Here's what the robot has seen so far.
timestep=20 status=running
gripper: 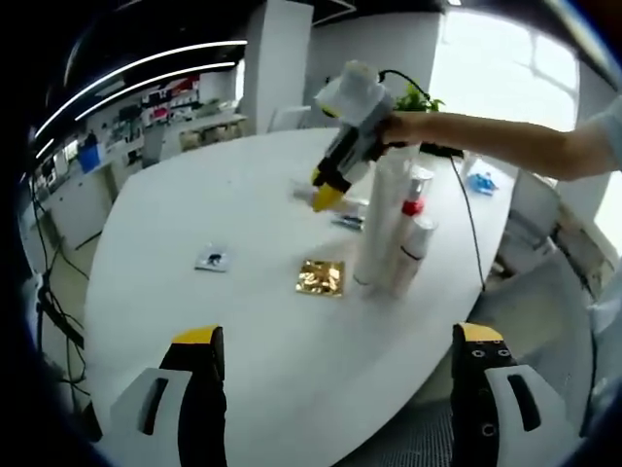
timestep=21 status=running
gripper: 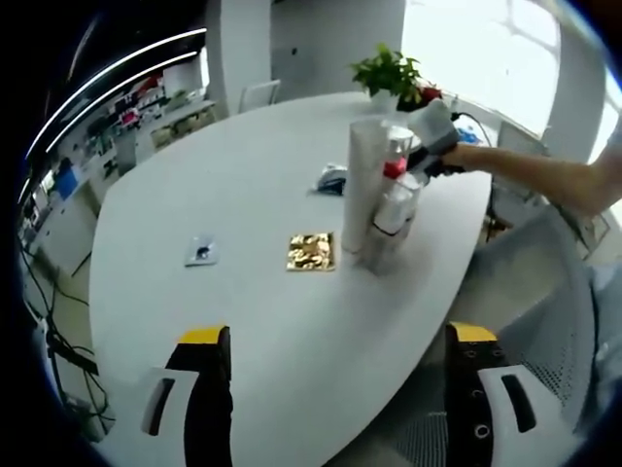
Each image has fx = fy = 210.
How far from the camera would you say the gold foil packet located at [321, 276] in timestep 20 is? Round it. I'd estimate 0.29 m.
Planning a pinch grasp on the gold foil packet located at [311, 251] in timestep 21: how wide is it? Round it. Something like 0.07 m.
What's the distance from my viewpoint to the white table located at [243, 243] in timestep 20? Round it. Estimated at 0.33 m.
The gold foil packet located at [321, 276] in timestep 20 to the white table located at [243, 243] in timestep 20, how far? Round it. About 0.15 m.
